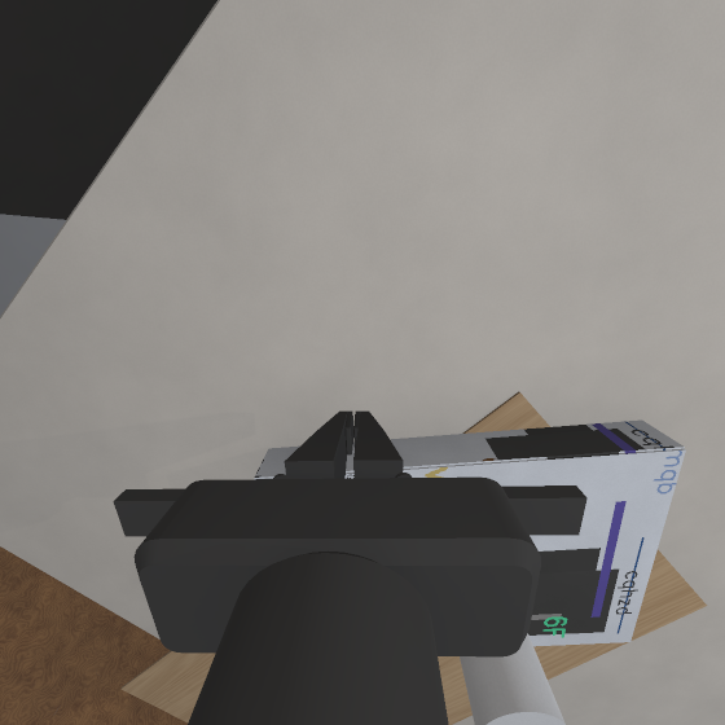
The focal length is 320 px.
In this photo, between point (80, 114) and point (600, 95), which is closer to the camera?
point (600, 95)

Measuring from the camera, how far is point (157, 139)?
133mm

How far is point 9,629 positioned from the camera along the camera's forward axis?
0.369 meters

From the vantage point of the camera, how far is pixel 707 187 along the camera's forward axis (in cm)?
13.6

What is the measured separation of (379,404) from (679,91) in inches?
7.06

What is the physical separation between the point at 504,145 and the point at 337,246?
81mm

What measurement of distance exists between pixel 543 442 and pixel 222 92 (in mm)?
213

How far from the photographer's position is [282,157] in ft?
0.442

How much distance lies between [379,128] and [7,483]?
29.0cm

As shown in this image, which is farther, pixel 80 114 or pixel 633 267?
pixel 80 114

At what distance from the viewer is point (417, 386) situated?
6.69 inches

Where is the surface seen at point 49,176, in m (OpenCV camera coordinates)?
(-0.414, -0.246, 0.423)

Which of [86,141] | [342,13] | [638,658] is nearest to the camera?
[342,13]

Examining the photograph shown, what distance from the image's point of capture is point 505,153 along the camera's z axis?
0.133 m

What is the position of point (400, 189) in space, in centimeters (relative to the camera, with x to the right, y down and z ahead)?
(1.7, -7.5, 13.8)

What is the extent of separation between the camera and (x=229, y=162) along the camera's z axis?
0.136 m

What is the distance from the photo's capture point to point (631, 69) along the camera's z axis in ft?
0.404

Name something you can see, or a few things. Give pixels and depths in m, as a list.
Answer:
- cylinder (510, 689): 0.124 m
